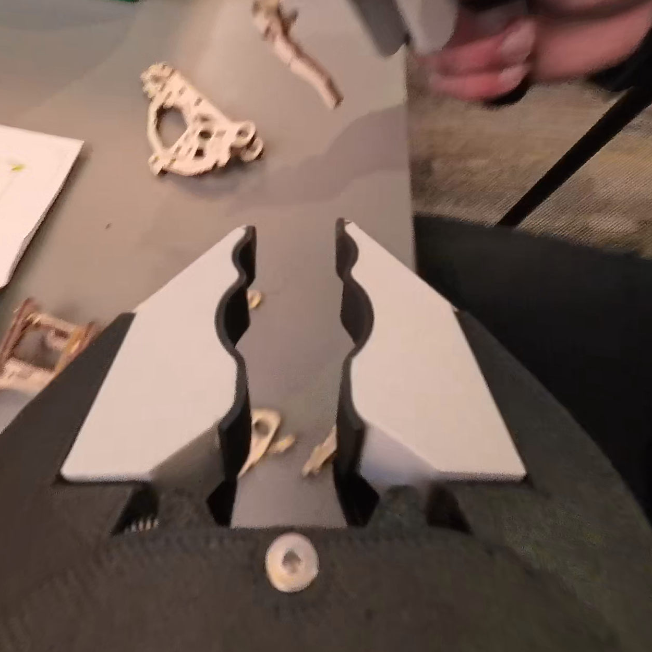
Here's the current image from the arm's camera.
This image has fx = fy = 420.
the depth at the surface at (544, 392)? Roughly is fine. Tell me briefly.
8 centimeters from the camera.
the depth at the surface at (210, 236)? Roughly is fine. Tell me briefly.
22 centimeters from the camera.
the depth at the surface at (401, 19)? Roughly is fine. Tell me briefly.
17 centimeters from the camera.
